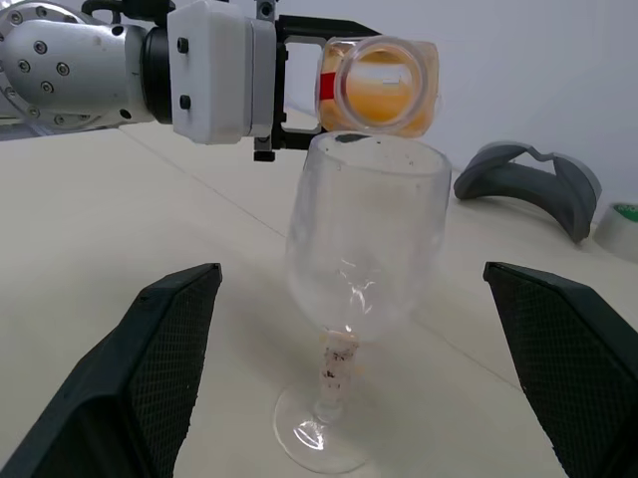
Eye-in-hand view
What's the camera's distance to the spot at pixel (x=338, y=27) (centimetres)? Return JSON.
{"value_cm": 17.5}
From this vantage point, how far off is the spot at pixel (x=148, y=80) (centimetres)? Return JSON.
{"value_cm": 19.0}
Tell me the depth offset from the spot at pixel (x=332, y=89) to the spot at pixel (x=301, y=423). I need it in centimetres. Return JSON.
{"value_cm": 7.5}
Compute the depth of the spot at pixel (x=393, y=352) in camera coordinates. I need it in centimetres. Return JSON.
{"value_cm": 29.5}
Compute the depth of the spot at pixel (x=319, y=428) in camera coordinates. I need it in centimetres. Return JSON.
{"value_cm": 23.9}
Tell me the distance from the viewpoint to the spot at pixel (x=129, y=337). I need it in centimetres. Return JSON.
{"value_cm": 6.5}
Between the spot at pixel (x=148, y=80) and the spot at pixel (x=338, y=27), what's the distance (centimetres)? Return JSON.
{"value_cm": 9.4}
